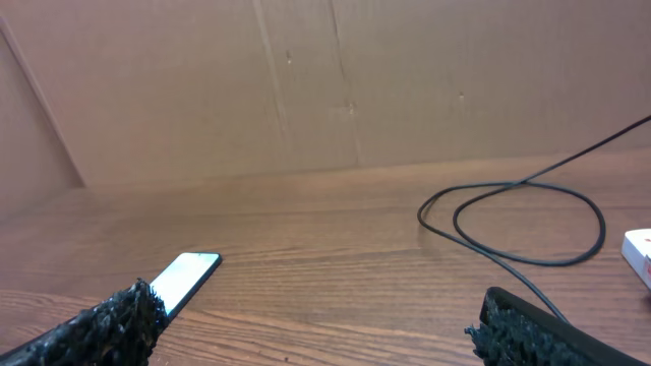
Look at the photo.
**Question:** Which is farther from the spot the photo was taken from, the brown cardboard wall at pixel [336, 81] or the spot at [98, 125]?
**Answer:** the spot at [98, 125]

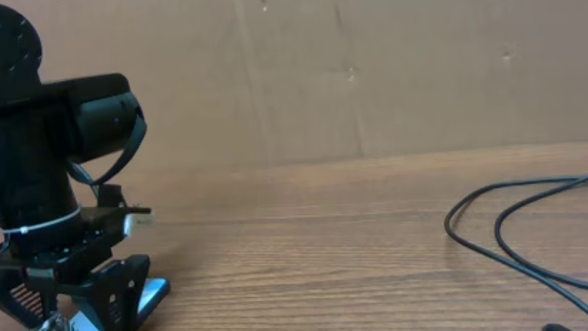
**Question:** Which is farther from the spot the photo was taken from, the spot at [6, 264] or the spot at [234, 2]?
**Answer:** the spot at [234, 2]

